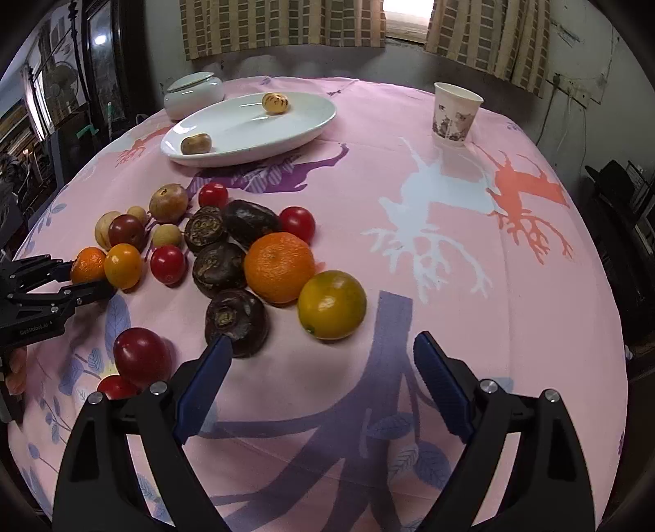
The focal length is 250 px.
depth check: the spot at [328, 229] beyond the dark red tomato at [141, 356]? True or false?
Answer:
True.
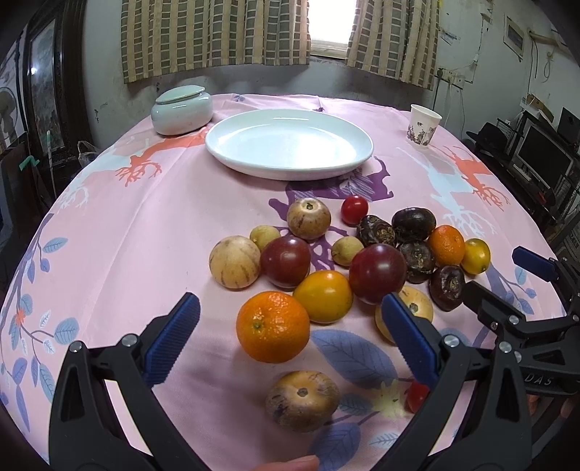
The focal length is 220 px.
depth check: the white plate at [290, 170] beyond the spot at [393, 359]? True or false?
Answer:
True.
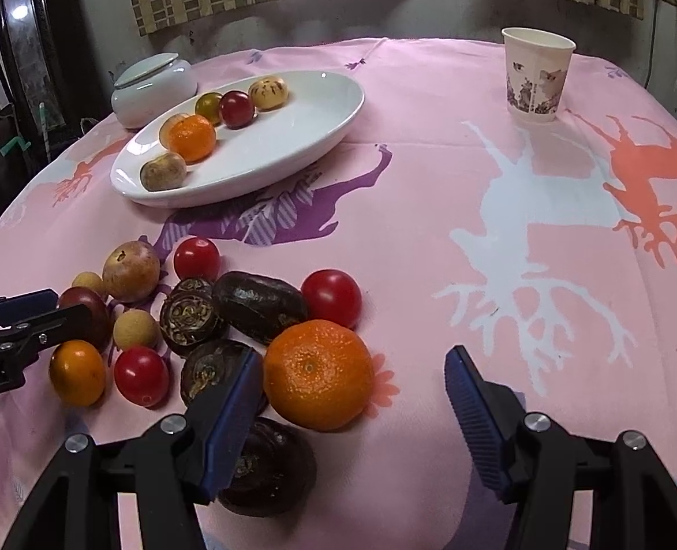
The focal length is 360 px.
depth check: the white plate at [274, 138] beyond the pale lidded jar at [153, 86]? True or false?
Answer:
False.
